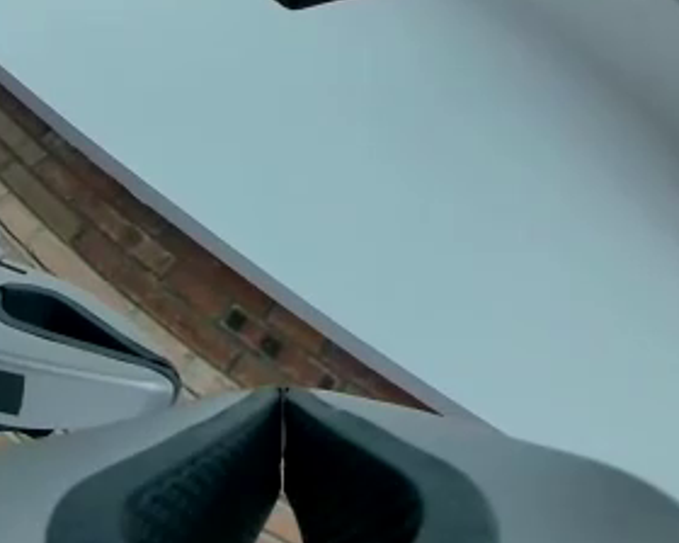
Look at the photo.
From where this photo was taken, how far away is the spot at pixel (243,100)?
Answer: Roughly 638 mm
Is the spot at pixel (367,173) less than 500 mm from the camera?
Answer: No
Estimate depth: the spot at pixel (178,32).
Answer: Roughly 635 mm
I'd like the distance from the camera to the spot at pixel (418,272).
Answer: Roughly 654 mm
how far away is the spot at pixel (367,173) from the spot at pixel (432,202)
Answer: Roughly 149 mm
